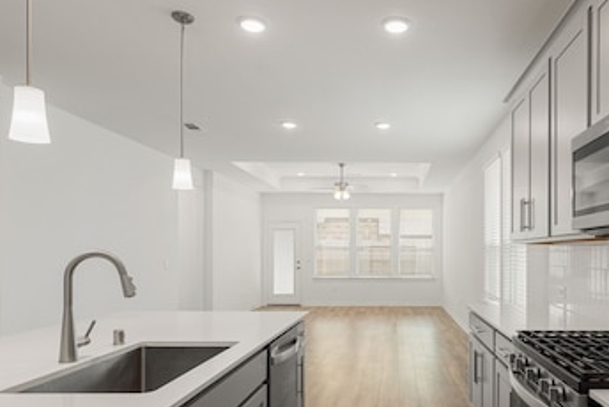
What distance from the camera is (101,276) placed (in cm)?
590

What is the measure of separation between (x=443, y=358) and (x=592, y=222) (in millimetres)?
4378

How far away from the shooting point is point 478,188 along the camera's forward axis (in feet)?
22.1

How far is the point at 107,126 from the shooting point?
6.15m

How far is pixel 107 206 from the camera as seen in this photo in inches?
246

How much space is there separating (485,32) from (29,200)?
4.02 meters

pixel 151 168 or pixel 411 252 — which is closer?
pixel 151 168

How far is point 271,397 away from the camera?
8.00 feet

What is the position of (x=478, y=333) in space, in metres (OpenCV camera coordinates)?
(1.15, 0.85, 3.24)

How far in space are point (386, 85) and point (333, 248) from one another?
26.1ft

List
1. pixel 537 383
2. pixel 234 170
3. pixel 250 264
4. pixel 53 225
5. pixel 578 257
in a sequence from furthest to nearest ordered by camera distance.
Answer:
pixel 250 264 > pixel 234 170 > pixel 53 225 > pixel 578 257 > pixel 537 383

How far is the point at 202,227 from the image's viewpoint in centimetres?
937

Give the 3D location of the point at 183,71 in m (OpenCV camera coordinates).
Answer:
(-0.83, -0.93, 4.15)

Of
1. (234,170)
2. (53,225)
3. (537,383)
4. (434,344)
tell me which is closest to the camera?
(537,383)

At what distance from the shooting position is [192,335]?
8.40 ft

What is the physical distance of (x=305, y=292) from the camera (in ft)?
39.0

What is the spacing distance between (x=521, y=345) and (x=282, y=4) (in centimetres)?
214

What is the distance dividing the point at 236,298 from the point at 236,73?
695 cm

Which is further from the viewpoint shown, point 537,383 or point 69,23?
point 69,23

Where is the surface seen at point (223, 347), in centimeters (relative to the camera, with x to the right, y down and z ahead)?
(-34, 63, 231)

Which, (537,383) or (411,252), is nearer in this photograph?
(537,383)

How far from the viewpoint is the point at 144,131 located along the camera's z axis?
629 cm

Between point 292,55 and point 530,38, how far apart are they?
1522 mm
